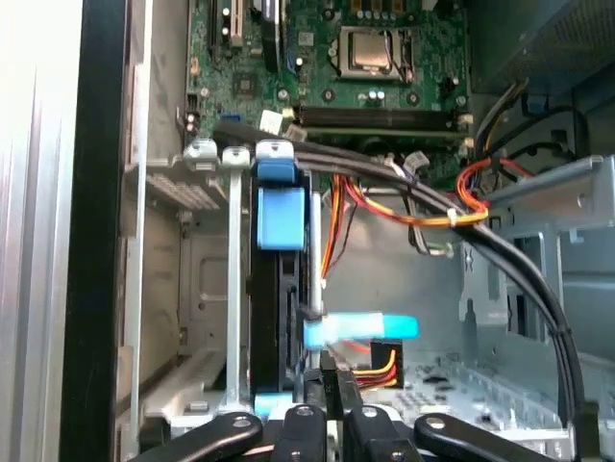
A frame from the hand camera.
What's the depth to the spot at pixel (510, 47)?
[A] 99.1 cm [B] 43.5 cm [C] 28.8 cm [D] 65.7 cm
C

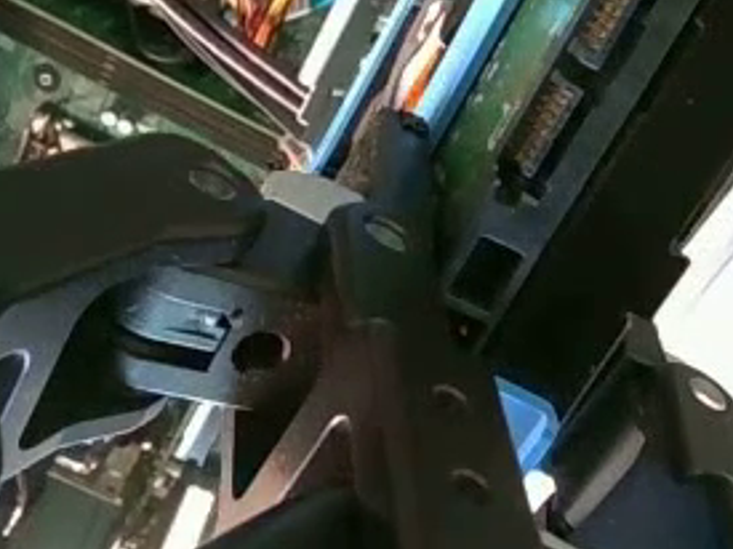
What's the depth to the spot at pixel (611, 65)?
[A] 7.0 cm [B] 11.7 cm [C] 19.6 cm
B

